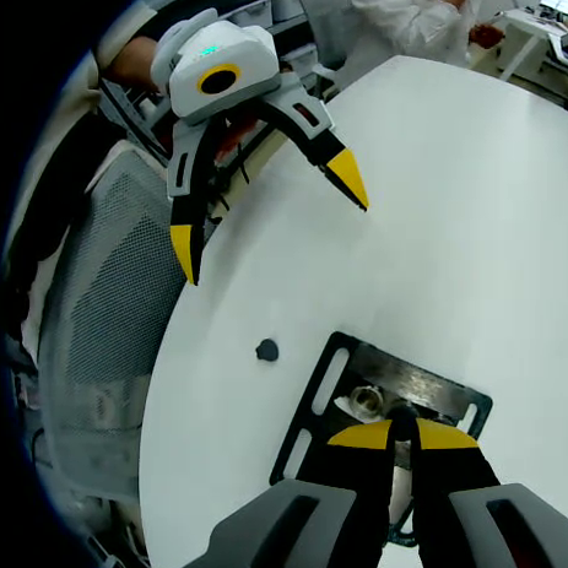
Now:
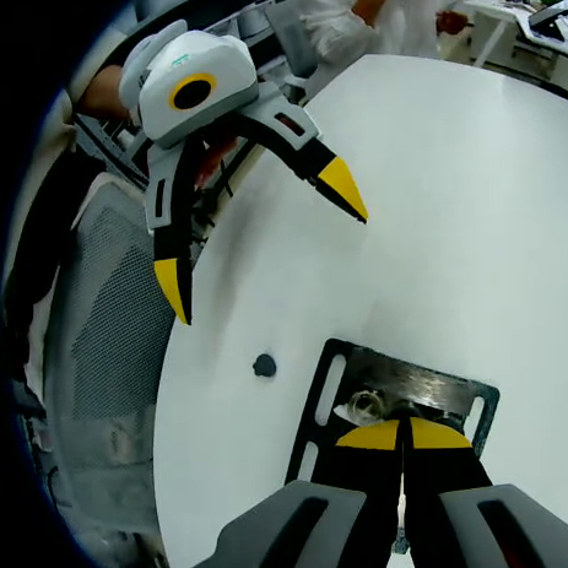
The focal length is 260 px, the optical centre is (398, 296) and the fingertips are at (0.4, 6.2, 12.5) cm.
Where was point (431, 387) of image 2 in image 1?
[429, 389]
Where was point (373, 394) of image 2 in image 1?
[375, 390]
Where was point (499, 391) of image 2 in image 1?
[492, 401]
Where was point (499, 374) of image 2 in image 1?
[494, 383]
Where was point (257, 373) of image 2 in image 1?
[259, 357]
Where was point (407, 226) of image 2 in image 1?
[415, 226]
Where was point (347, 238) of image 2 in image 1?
[355, 232]
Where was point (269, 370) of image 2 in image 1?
[271, 356]
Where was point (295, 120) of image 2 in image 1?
[311, 111]
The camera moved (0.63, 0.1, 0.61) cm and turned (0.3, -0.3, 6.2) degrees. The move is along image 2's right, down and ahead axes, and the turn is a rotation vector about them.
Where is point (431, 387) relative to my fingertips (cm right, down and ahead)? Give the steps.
Same point in image 1: (429, 389)
Lens distortion: small
Without the rotation = (429, 389) rotated by (-0.3, 0.3, -6.2) degrees = (440, 387)
Shift in x = 440 - 431 = 9 px, too small to triangulate
Depth ≈ 14.0 cm
Right of the camera ≈ 1.9 cm
Down from the camera ≈ 5.1 cm
Offset = (right, down, depth) - fingertips = (1.9, 5.1, 14.0) - (0.4, 6.2, 12.5) = (1.5, -1.1, 1.5) cm
Between the fingers? maybe
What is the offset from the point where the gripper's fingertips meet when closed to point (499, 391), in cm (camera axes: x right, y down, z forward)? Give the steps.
Same point in image 1: (492, 401)
Lens distortion: too large to triangulate
Depth ≈ 16.9 cm
Right of the camera ≈ 7.3 cm
Down from the camera ≈ 6.9 cm
Offset = (right, down, depth) - fingertips = (7.3, 6.9, 16.9) - (0.4, 6.2, 12.5) = (6.9, 0.7, 4.4) cm
Between the fingers? no
